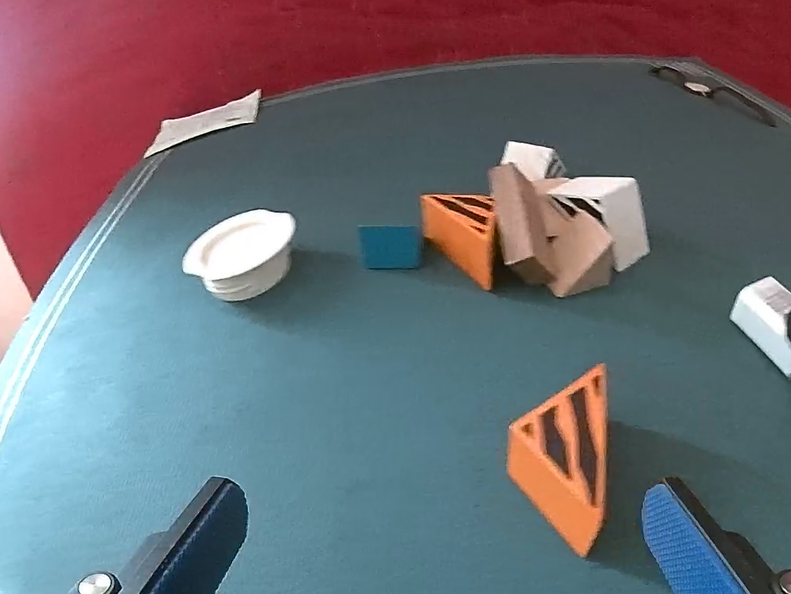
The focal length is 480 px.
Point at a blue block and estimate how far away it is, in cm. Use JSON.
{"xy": [390, 246], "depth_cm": 23.5}
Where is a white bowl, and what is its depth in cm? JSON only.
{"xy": [241, 255], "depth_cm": 23.7}
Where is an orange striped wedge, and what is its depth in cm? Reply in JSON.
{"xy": [564, 457], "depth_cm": 13.1}
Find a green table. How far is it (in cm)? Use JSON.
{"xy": [366, 384], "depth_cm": 19.3}
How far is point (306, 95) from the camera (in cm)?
51.5
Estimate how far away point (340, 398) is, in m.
0.190
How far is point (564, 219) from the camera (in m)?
0.241
